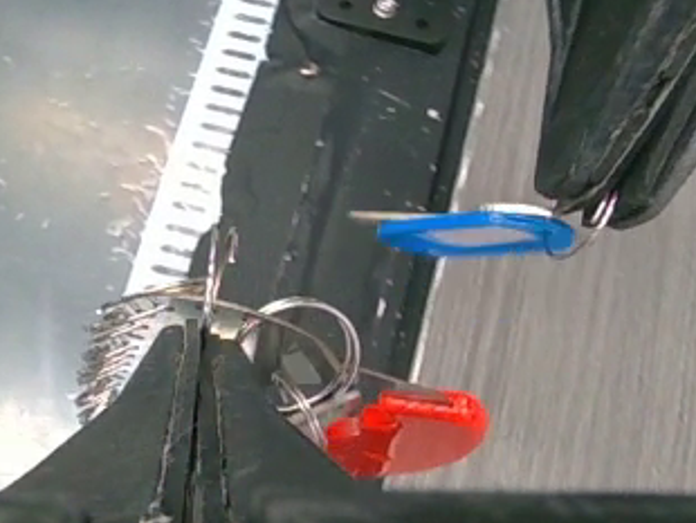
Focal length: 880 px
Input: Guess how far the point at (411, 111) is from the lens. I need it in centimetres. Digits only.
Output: 44.9
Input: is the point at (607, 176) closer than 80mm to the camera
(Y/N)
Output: N
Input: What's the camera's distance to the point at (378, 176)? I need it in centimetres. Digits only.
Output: 43.6
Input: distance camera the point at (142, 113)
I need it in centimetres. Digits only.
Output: 43.1
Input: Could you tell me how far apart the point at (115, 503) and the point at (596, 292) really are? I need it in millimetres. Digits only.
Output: 384
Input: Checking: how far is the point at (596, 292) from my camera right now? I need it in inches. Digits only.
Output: 17.1
